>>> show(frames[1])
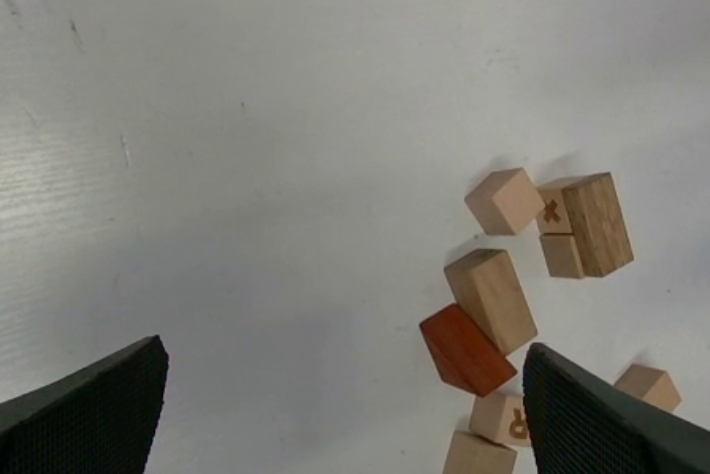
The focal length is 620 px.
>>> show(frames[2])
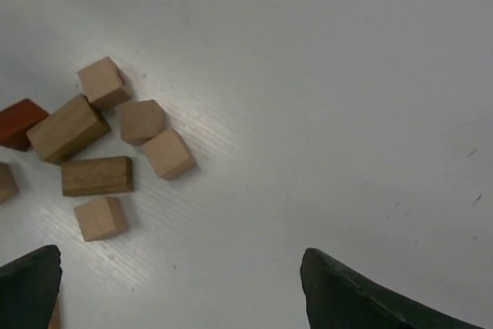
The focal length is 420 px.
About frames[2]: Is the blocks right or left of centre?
Left.
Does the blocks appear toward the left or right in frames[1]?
Right.
